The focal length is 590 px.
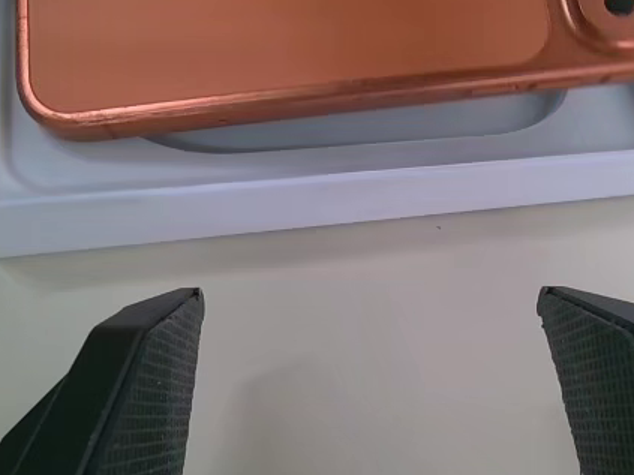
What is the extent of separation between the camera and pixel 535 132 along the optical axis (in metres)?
0.17

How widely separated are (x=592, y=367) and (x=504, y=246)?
3.05 inches

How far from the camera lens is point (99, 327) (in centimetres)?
7.4

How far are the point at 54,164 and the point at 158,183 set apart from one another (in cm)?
2.5

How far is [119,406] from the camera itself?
0.06 meters

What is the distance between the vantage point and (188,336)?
90 millimetres

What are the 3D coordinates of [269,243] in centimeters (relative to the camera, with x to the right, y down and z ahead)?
(-1.2, 0.2, 14.7)

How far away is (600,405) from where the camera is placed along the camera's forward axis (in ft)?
0.26

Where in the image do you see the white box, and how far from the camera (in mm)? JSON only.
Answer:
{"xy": [300, 195], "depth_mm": 142}

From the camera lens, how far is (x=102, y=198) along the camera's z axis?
0.13 metres

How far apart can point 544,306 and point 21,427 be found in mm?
79

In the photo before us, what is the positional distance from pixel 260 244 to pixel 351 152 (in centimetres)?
3.6

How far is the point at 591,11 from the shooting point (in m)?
0.14

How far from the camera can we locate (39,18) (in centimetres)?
13.1

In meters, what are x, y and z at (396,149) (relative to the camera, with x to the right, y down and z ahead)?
(0.022, -0.024, 0.162)
